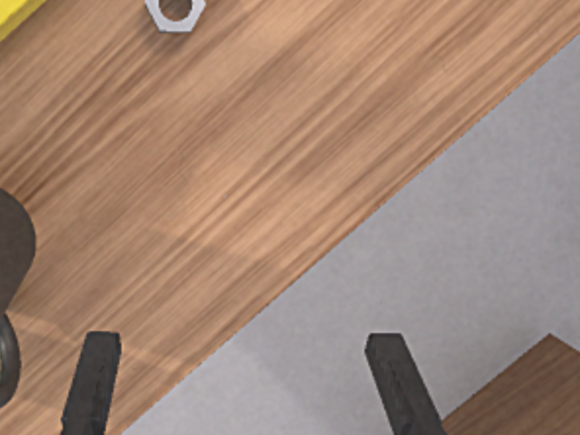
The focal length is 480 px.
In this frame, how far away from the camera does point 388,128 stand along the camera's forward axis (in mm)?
290

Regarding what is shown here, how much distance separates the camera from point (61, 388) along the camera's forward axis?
0.27m

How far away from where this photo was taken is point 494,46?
0.966 feet

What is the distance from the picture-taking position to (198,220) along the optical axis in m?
0.27

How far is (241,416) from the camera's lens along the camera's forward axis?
1167mm

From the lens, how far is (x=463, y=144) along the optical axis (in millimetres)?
1125

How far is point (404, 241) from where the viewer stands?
45.47 inches

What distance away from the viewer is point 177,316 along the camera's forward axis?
28.4cm
